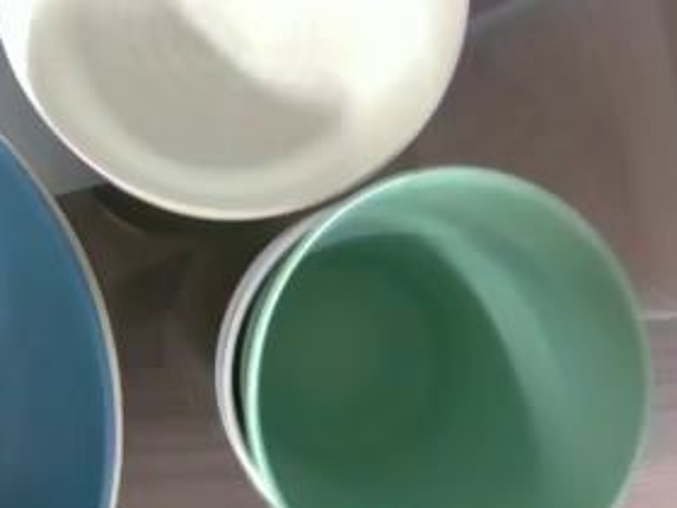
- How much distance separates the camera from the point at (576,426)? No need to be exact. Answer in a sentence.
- Seen from the camera, the point at (576,426) lies at a depth of 16cm.
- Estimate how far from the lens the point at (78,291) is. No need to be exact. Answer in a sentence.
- Relative to the camera, the point at (78,291) sits at a depth of 19cm.
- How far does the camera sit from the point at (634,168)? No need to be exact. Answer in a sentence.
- The distance from the camera to the point at (634,168) is 30cm.
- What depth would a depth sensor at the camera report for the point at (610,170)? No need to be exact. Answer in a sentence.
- Judging by eye, the point at (610,170) is 30cm from the camera.
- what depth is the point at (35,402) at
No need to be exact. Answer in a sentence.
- The point at (35,402) appears at a camera distance of 21cm.
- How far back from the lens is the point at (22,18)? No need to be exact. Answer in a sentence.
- In this image, the depth of the point at (22,18) is roughly 19cm.
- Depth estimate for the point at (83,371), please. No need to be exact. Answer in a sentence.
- The estimated depth of the point at (83,371) from the camera is 19cm.
